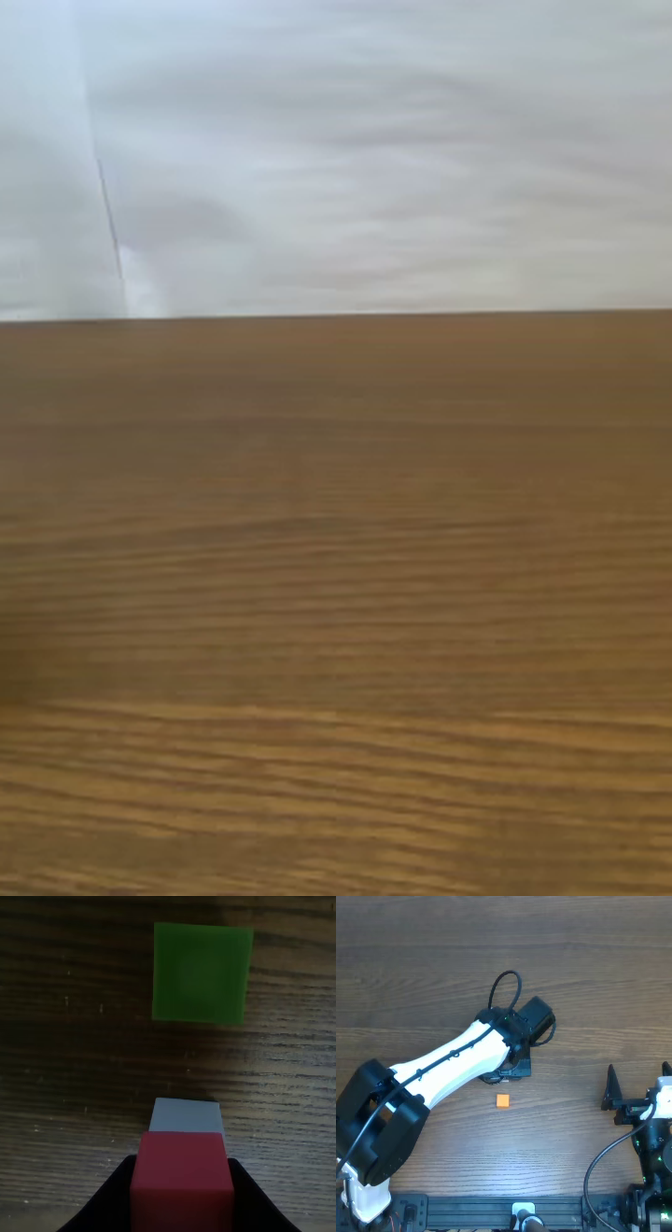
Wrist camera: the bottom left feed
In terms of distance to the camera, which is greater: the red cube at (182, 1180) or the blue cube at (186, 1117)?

That would be the blue cube.

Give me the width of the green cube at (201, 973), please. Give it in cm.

2.6 centimeters wide.

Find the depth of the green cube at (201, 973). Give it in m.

It's about 0.082 meters away.

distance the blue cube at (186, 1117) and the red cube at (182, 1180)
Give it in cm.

That's roughly 3.4 centimeters.

